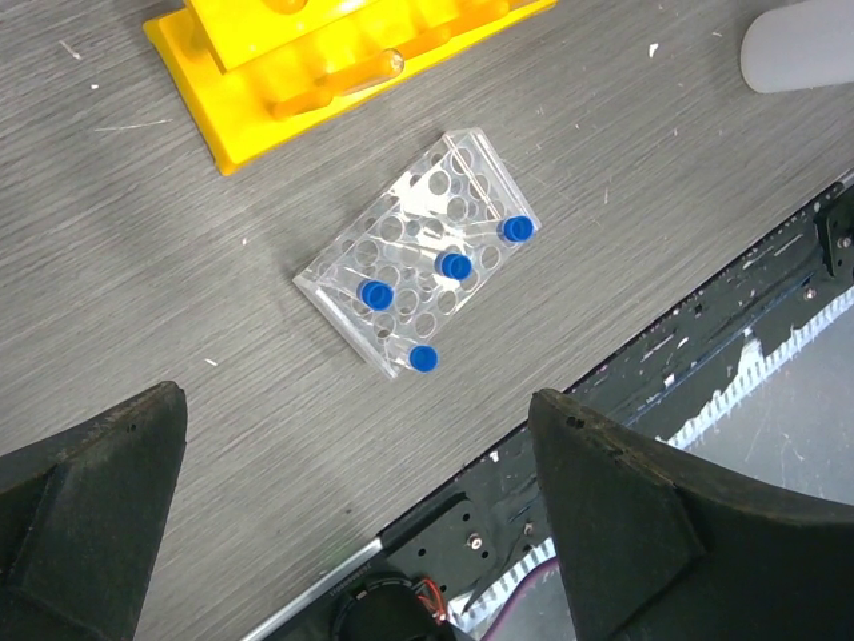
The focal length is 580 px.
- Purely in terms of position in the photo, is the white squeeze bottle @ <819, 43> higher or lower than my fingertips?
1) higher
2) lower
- 1) higher
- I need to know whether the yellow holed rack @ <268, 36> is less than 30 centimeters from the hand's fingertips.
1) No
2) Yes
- 2) Yes
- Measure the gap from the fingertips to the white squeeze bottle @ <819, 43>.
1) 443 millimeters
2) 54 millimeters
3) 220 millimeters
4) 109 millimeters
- 1) 443 millimeters
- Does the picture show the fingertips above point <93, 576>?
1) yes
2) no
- 1) yes
